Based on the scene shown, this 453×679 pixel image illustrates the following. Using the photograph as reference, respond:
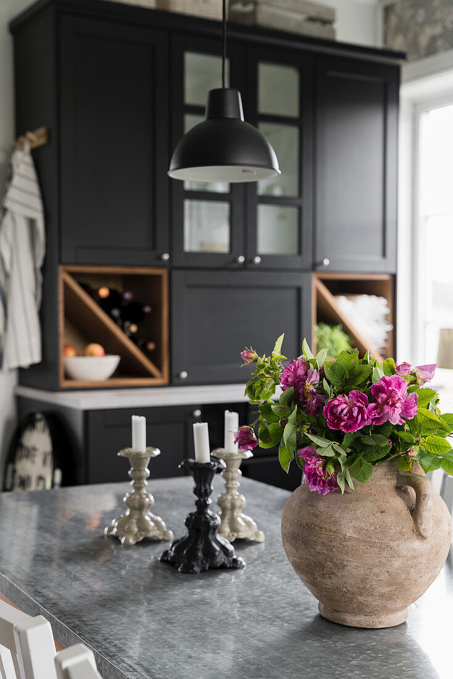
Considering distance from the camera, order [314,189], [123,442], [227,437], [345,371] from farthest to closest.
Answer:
[314,189]
[123,442]
[227,437]
[345,371]

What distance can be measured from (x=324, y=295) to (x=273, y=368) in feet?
8.61

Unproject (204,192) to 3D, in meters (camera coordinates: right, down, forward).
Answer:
(-0.09, -0.63, 3.51)

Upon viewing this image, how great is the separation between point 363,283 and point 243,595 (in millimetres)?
3011

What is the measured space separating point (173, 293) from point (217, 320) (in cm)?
25

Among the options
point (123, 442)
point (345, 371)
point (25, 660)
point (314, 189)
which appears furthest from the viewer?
point (314, 189)

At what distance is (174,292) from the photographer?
345 cm

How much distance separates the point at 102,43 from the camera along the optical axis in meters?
3.28

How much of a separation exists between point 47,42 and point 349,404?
2583 mm

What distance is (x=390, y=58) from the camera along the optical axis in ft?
13.2

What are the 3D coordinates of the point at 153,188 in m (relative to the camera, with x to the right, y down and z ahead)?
(-0.30, -0.63, 3.41)

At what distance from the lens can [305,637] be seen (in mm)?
1221

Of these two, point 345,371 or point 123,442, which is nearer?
point 345,371

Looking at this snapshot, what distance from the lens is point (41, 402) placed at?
11.2 feet

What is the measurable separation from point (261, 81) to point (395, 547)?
9.56ft

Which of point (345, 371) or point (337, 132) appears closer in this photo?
point (345, 371)

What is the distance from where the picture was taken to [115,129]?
10.9ft

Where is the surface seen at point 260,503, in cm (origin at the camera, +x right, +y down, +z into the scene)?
(9, 42, 207)

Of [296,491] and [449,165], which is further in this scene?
[449,165]

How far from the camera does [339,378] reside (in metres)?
1.21

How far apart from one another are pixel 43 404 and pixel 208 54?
1661 mm

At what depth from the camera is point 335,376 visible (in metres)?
1.21

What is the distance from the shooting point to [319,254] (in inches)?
151
